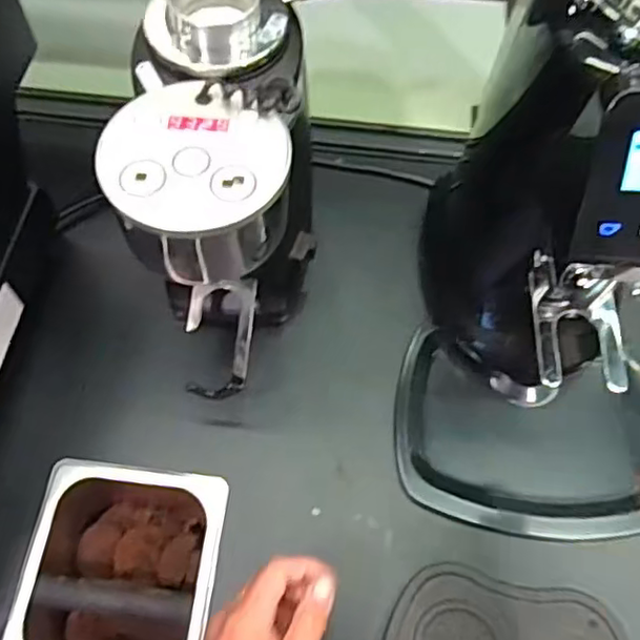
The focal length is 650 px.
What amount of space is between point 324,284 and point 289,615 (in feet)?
1.120

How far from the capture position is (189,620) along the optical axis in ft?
1.806

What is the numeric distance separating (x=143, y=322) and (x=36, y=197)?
6.48 inches

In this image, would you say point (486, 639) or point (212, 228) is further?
point (486, 639)

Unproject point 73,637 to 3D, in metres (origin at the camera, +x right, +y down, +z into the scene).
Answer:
(-0.230, 0.294, 0.612)

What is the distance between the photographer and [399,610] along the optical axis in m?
0.562

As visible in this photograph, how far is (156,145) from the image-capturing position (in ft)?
1.322

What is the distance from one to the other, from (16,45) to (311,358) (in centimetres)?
38.6

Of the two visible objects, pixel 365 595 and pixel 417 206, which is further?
pixel 417 206

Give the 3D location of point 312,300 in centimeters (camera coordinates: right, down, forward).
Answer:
(-0.9, -2.2, 69.2)

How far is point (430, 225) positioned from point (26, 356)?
0.438 m

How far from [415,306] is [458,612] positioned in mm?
288

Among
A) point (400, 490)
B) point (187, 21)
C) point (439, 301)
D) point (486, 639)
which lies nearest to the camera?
point (187, 21)

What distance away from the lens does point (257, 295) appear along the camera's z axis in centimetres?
61.7

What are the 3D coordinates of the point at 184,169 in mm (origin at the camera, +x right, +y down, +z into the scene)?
(-85, -94, 397)

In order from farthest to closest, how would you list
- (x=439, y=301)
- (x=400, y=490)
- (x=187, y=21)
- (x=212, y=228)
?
(x=439, y=301) > (x=400, y=490) > (x=187, y=21) > (x=212, y=228)

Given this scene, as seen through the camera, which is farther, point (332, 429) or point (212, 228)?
point (332, 429)

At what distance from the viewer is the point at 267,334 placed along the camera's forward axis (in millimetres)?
674

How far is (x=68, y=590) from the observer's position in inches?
21.88

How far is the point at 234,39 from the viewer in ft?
1.477

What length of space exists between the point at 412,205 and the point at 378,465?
282mm

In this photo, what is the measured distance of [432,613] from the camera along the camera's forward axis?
55.3 centimetres

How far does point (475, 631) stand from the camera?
54.5 centimetres
